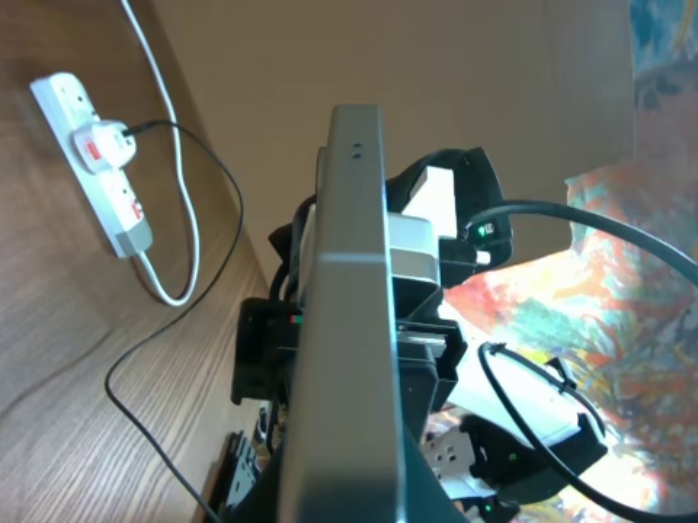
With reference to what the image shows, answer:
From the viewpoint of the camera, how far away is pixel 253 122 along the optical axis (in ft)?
2.873

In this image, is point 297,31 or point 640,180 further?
point 640,180

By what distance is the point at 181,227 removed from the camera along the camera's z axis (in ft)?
2.307

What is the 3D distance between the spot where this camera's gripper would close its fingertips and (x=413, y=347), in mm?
110

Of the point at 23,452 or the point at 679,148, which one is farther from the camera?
the point at 679,148

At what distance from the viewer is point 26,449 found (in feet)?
1.213

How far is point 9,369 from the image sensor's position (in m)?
0.371

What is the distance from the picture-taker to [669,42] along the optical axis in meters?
2.368

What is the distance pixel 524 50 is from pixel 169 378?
767mm

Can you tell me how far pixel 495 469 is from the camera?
444 mm

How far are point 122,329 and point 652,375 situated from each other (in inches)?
149.15

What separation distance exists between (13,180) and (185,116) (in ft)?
1.416

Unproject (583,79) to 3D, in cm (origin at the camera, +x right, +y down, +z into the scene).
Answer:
(41.5, -32.2, 82.3)

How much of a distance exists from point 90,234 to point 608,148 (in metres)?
0.862

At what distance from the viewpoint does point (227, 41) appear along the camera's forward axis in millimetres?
819

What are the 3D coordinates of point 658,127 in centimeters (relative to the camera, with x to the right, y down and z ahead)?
(168.2, -73.2, 252.5)

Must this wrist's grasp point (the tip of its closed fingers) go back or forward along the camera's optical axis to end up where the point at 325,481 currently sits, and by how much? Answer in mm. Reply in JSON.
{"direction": "back", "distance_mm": 39}

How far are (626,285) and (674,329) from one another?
19.49 inches

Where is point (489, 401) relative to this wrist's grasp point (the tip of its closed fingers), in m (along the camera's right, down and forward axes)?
(0.111, 0.077, 0.275)

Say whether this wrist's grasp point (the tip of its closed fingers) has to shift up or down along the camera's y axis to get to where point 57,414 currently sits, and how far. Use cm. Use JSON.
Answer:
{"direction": "down", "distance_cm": 9.8}

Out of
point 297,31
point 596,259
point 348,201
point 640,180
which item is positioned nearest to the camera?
point 348,201

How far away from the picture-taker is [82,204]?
504 mm

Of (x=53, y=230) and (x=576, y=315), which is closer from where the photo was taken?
(x=53, y=230)

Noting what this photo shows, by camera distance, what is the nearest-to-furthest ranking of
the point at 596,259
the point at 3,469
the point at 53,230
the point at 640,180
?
the point at 3,469 < the point at 53,230 < the point at 640,180 < the point at 596,259

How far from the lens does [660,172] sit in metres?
2.608

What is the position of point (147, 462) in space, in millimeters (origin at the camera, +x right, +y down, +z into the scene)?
(-217, 217, 505)

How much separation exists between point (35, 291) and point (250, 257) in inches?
21.91
